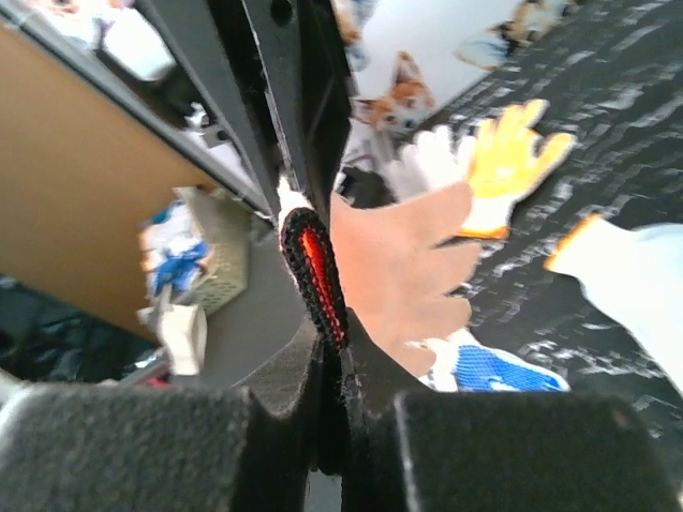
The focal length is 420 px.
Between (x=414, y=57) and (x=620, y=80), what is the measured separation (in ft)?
1.104

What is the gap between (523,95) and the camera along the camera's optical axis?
62.6cm

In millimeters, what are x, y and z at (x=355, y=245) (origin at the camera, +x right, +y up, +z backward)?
(7, 5, -200)

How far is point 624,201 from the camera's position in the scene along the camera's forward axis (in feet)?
1.439

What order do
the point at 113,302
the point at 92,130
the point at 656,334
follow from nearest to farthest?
the point at 656,334
the point at 92,130
the point at 113,302

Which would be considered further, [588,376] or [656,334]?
[588,376]

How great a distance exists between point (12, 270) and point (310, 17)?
1394 millimetres

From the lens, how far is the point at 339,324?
11.3cm

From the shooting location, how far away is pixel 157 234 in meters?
0.973

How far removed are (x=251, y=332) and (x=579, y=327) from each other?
0.535 metres

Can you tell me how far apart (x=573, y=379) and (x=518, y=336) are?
0.225 ft

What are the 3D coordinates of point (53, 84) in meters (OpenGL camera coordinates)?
(-0.527, 0.314, -0.763)

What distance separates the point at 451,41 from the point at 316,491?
2.646ft

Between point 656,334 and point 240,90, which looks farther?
point 656,334

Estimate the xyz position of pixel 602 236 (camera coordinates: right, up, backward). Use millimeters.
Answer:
(261, 20, -418)

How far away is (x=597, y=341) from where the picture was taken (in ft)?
1.262

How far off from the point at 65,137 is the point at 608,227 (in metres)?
0.977

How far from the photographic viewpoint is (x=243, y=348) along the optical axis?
746 millimetres

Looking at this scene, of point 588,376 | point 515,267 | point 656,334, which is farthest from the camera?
point 515,267

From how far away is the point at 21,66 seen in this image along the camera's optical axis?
731 millimetres

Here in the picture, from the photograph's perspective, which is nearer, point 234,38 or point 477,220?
point 234,38

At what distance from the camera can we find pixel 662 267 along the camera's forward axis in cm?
37.4

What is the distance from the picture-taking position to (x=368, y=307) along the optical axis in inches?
8.10
